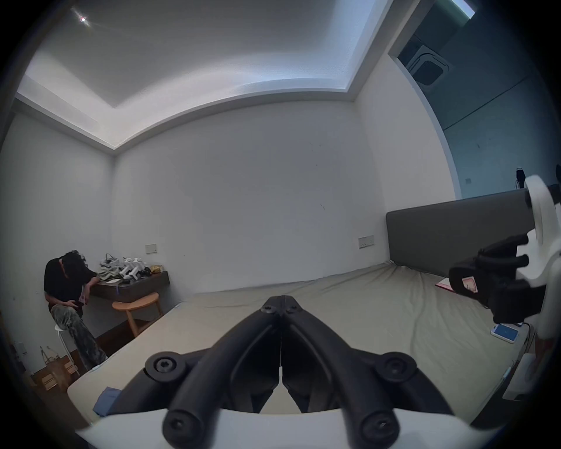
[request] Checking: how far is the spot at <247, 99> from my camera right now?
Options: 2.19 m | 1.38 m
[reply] 1.38 m
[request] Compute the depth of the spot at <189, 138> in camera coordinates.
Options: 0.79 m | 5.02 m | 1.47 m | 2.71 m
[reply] 1.47 m
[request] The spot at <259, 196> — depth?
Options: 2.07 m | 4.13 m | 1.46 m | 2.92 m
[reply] 1.46 m
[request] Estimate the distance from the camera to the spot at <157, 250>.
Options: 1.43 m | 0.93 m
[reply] 1.43 m
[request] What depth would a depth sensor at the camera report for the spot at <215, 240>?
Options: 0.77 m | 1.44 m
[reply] 1.44 m
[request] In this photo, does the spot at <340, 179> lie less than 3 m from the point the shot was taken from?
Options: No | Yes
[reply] Yes
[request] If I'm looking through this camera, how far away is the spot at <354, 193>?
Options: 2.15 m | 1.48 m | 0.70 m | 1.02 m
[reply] 1.48 m
